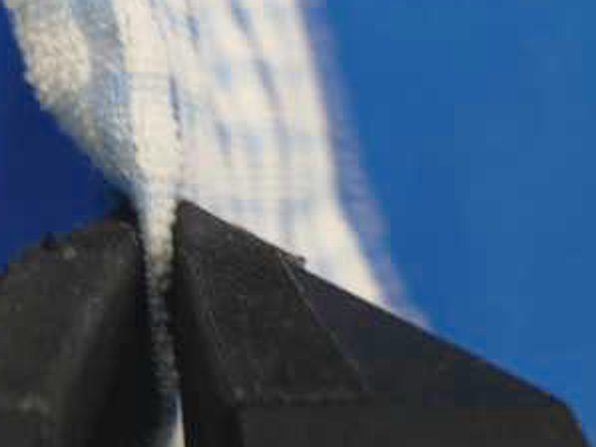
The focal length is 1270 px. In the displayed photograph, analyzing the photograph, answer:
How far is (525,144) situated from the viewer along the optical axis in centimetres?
27.2

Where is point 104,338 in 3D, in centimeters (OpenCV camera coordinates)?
(-1.8, 1.1, 11.5)

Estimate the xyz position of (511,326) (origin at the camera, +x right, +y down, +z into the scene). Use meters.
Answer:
(0.043, 0.021, 0.266)

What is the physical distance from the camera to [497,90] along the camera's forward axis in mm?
271

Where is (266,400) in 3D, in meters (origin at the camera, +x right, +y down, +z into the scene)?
(-0.002, 0.013, 0.095)

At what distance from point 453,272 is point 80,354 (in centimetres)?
16.9

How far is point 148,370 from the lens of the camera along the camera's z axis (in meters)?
0.14

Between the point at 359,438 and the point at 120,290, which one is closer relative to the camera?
the point at 359,438

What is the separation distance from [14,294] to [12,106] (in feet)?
0.46

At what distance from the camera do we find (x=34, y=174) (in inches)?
9.83

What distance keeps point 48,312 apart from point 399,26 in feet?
0.56

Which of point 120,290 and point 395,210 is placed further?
point 395,210

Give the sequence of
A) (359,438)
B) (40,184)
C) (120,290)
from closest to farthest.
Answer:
1. (359,438)
2. (120,290)
3. (40,184)

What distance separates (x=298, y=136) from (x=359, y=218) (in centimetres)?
2.2

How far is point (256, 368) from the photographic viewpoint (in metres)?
0.10

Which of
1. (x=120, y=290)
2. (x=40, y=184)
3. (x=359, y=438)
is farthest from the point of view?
(x=40, y=184)

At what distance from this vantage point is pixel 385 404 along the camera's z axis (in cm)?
9.5

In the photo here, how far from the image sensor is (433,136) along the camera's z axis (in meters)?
0.27

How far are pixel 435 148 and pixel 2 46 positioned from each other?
91 mm

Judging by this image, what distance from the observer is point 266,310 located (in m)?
0.11

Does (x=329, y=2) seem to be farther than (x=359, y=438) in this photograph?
Yes

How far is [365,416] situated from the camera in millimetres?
93
